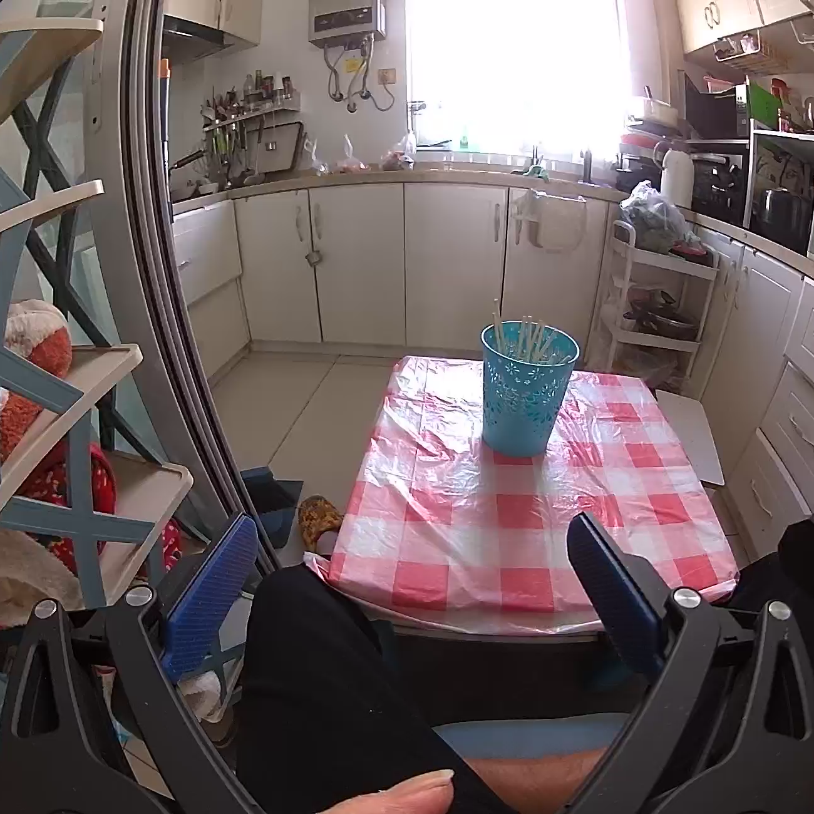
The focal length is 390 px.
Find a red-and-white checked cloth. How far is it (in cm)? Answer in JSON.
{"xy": [452, 535], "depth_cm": 41.3}
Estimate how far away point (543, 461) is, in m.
0.52
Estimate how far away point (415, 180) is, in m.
1.19
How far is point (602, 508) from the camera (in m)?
0.44
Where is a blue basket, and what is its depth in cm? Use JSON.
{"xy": [522, 397], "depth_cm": 46.0}
